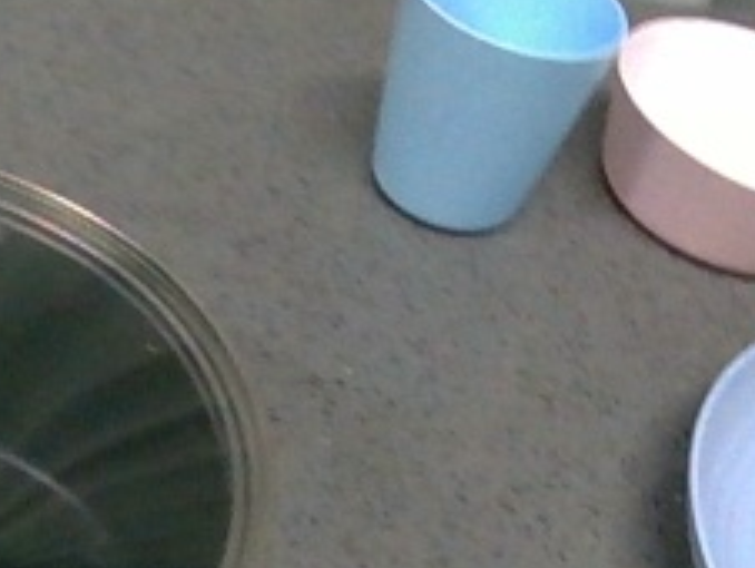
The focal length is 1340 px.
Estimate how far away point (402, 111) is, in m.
0.459
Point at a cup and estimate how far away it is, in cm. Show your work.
Pixel: (466, 125)
Edge pixels: (391, 38), (571, 128)
Size in the image = √((571 - 391)² + (128 - 38)²) = 201 px
True size ≈ 6.7 cm
Depth = focal length · true size / size in the image = 1340 · 6.7 / 201 = 44.7 cm
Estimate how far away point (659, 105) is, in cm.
54.4
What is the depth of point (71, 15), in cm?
52.4
